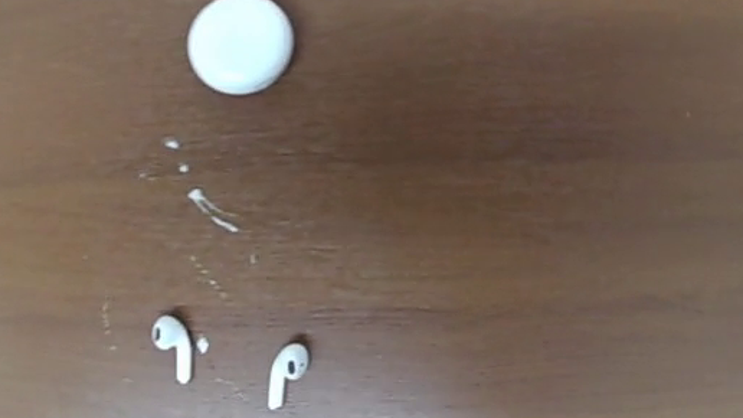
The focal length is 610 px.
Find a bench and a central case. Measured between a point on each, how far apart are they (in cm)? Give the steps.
Bench: pixel (543, 169), depth: about 25.5 cm
Central case: pixel (241, 45), depth: about 27.5 cm
Gap in the image plane: about 14.8 cm
Depth gap = 27.5 - 25.5 = 2.0 cm
Total distance = sqrt(gap in the image plane^2 + depth gap^2) = sqrt(14.8^2 + 2.0^2) = 14.9 cm
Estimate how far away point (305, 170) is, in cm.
27.9
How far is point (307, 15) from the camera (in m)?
0.292
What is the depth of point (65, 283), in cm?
29.5
